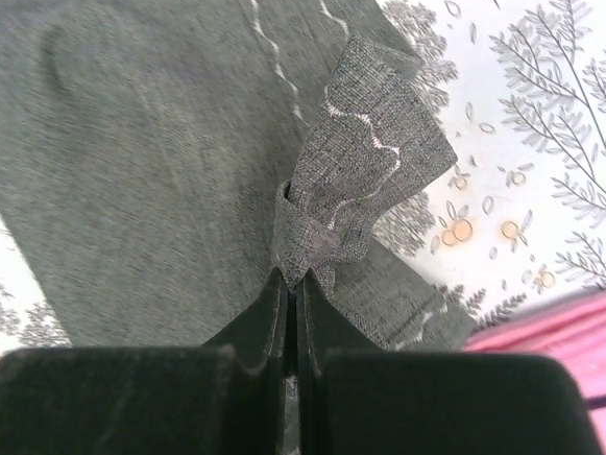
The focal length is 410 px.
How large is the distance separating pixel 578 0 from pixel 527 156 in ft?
0.24

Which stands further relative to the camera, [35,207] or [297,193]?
[35,207]

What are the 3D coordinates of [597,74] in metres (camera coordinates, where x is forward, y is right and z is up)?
(0.196, 0.141, 0.073)

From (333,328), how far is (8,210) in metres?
0.23

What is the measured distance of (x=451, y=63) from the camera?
0.655ft

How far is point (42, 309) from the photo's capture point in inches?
9.50

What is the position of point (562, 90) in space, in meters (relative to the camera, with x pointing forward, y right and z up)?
(0.198, 0.126, 0.067)

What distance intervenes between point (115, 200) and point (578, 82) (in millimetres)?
245

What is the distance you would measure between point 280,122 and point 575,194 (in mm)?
154

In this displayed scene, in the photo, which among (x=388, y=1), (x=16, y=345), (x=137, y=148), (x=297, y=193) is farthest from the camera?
(x=16, y=345)

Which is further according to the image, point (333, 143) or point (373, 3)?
point (373, 3)

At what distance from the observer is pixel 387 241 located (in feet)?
0.71

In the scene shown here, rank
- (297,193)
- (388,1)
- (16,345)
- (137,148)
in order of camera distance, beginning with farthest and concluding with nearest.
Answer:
(16,345) → (137,148) → (388,1) → (297,193)

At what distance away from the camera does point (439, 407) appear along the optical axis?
3.1 centimetres

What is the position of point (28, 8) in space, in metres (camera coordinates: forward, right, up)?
(0.208, -0.143, 0.114)

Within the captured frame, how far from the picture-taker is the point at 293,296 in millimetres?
114

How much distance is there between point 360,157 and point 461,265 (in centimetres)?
10.5

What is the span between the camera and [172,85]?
21.0 cm

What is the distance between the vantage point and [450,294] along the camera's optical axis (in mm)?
220

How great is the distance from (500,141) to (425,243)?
0.06m

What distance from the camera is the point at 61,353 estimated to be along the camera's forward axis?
0.03 metres

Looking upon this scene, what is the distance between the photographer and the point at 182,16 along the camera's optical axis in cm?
20.3
